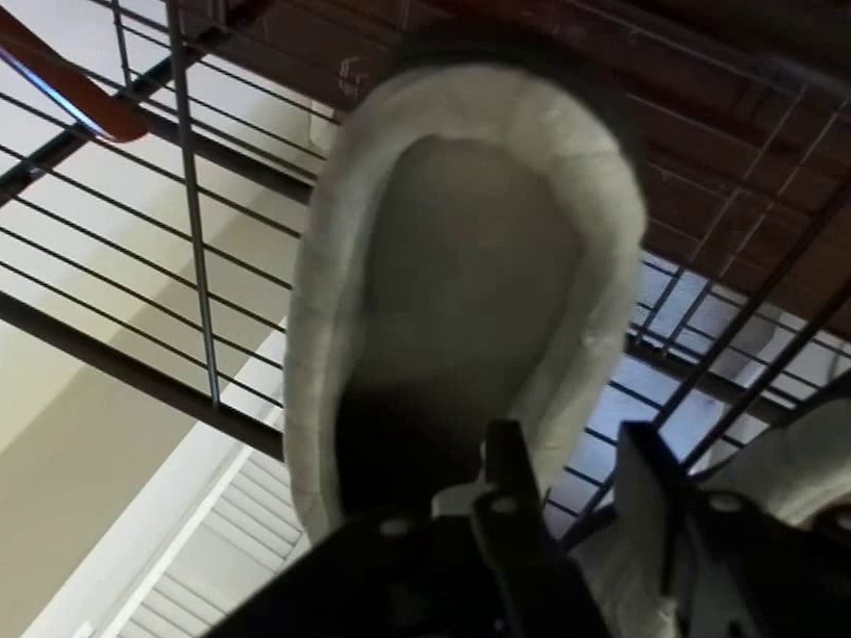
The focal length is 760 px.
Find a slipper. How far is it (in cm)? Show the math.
Location: (468, 263)
Opposite edges: (296, 268), (628, 316)
Size in pixels = √((628 − 296)² + (316 − 268)²) = 335 px
Actual size ≈ 7.5 cm
Depth = focal length × actual size ÷ size in pixels = 760 × 7.5 ÷ 335 = 17.0 cm
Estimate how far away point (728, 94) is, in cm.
48.8
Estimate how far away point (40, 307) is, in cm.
106.9
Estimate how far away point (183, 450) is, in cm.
123.3
